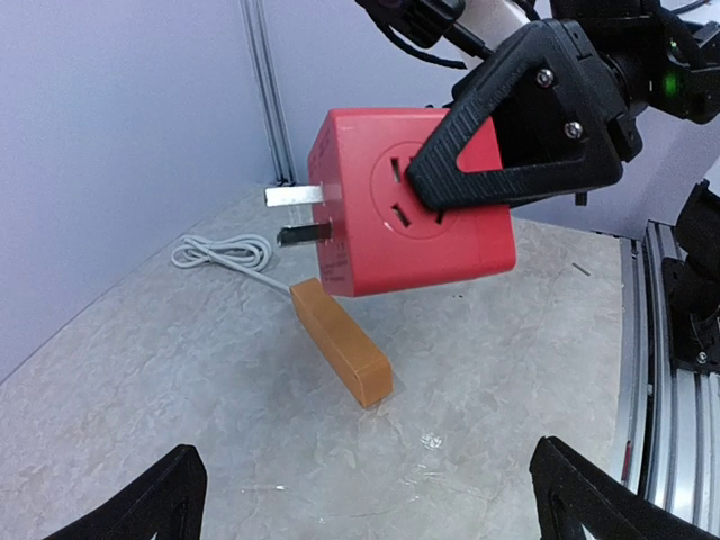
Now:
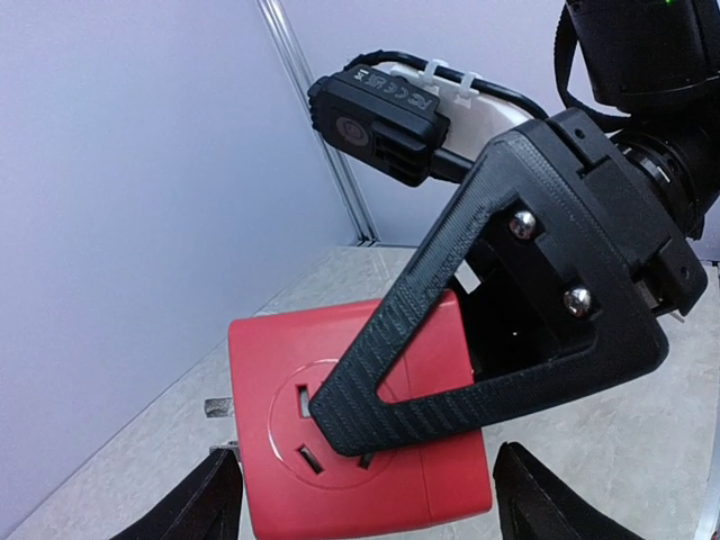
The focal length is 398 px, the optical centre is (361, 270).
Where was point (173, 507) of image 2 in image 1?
on the gripper
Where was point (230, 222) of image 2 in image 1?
[163, 144]
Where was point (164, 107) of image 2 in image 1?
[121, 19]
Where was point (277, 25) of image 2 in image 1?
out of view
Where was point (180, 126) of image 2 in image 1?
[133, 41]
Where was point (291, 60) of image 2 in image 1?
out of view
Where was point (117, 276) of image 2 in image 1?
[46, 184]
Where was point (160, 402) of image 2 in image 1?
[75, 324]
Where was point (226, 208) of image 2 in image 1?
[162, 130]
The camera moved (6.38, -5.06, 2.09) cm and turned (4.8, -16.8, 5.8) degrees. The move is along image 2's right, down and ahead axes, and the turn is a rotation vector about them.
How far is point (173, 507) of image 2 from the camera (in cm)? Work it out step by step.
In image 1: it moves with the camera, so can't triangulate
Depth ≈ 6.4 cm
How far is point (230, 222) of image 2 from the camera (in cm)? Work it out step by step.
In image 1: (163, 144)
Lens distortion: too large to triangulate
Depth ≈ 66.8 cm
